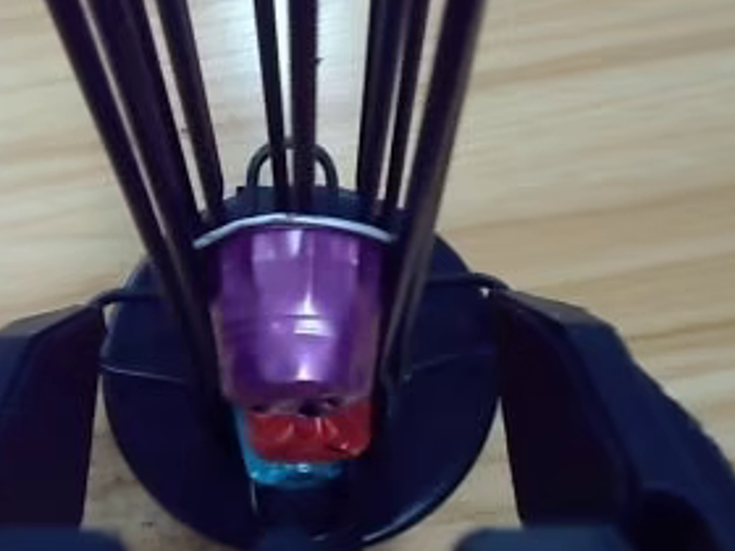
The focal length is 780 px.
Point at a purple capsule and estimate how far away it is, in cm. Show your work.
Location: (297, 305)
Edges: (297, 224), (297, 405)
Apparent size = 405 - 224 = 181 px
True size ≈ 2.7 cm
Depth = focal length × true size / apparent size = 780 × 2.7 / 181 = 11.6 cm
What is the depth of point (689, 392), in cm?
21.9
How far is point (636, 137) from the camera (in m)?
0.252
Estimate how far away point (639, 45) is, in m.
0.267
